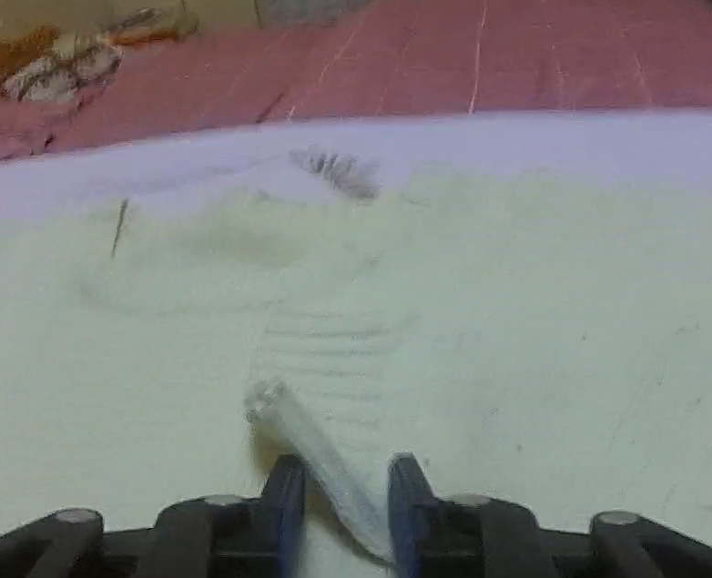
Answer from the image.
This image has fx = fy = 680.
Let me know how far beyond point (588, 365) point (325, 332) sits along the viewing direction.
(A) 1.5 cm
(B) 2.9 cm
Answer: (B)
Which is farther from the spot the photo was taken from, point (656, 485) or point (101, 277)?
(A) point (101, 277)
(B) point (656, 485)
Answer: (A)
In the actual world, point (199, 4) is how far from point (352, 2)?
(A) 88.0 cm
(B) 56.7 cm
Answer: (B)
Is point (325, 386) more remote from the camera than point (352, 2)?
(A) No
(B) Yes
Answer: (A)
